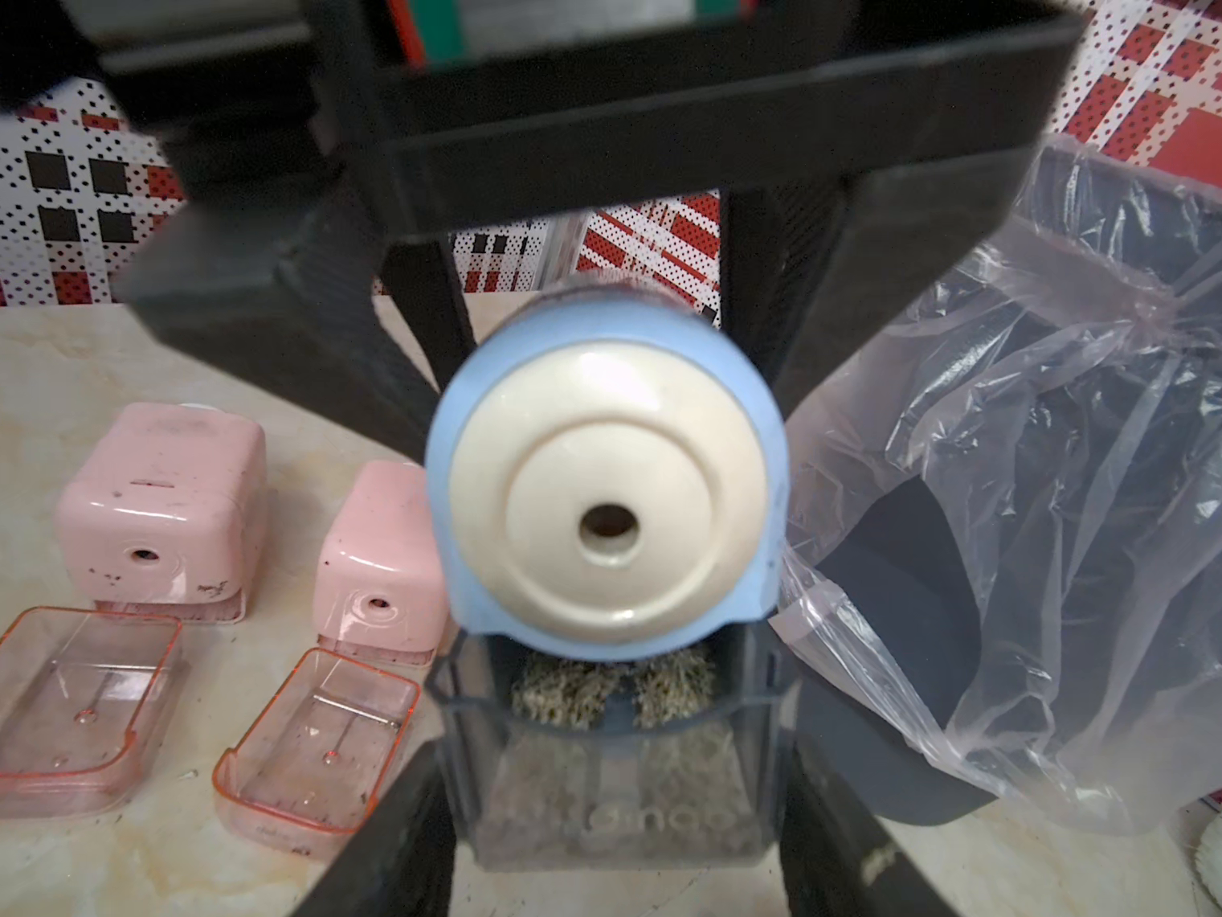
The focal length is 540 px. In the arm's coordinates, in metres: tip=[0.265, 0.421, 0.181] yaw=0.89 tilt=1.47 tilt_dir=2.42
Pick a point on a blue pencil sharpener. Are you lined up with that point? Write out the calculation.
Blue pencil sharpener: pixel (607, 502)
Where the gripper would land if lowered vertically: below the image
Gap right in the image ≈ -0.018 m
Gap up in the image ≈ 0.009 m
Image right, in the arm's axes = (cos(yaw), sin(yaw)) = (cos(0.89), sin(0.89)) = (0.629, 0.777)
Image up, in the arm's axes = (-sin(yaw), cos(yaw)) = (-0.777, 0.629)
Move = gap right * image right + gap up * image up = -0.018 * (0.629, 0.777) + 0.009 * (-0.777, 0.629) = (-0.018, -0.008) m
New position = tip + move = (0.265, 0.421) + (-0.018, -0.008) = (0.247, 0.413) m
Distance to move = sqrt((-0.018)^2 + (-0.008)^2) = 0.01970 m
Lined up (within 0.02 m)? 0.01970 < 0.02, so yes
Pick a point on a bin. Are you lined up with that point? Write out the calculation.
Bin: pixel (895, 566)
Where the gripper would land if lowered vertically: below the image
Gap right in the image ≈ 0.146 m
Gap up in the image ≈ 0.136 m
Image right, in the arm's axes = (cos(yaw), sin(yaw)) = (cos(0.89), sin(0.89)) = (0.629, 0.777)
Image up, in the arm's axes = (-sin(yaw), cos(yaw)) = (-0.777, 0.629)
Move = gap right * image right + gap up * image up = 0.146 * (0.629, 0.777) + 0.136 * (-0.777, 0.629) = (-0.014, 0.199) m
New position = tip + move = (0.265, 0.421) + (-0.014, 0.199) = (0.251, 0.620) m
Distance to move = sqrt((-0.014)^2 + 0.199^2) = 0.199 m
Lined up (within 0.02 m)? 0.199 >= 0.02, so no
